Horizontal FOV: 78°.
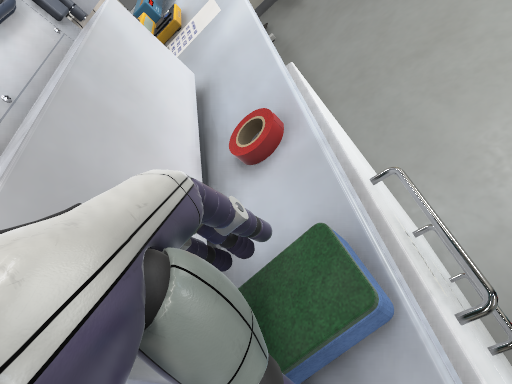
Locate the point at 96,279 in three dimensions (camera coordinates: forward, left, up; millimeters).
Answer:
(62, 31, -17)

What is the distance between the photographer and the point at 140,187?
101mm

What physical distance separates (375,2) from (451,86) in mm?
950

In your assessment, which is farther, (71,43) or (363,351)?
(71,43)

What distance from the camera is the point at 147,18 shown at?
0.923m

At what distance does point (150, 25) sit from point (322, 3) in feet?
6.125

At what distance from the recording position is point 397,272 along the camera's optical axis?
20.1 cm

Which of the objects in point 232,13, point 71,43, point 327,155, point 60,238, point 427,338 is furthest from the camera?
point 232,13

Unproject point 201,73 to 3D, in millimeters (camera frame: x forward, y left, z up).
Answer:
(584, 100, 218)

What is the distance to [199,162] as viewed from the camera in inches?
14.38

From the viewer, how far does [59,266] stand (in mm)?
59

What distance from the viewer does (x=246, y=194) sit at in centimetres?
32.4

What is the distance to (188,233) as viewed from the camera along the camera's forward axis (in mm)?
111

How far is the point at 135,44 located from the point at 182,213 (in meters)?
0.383

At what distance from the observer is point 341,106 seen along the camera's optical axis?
5.438 feet

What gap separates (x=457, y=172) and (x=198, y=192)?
1225 millimetres

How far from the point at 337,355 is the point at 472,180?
1118mm

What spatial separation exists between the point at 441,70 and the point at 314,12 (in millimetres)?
1321

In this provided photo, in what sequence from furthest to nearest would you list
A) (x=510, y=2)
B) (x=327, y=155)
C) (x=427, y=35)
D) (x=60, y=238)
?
(x=427, y=35), (x=510, y=2), (x=327, y=155), (x=60, y=238)

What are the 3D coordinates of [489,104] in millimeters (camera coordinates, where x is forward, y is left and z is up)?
(1155, -851, 319)

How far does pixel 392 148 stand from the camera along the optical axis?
1330mm

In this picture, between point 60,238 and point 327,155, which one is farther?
point 327,155

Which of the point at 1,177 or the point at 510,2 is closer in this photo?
the point at 1,177
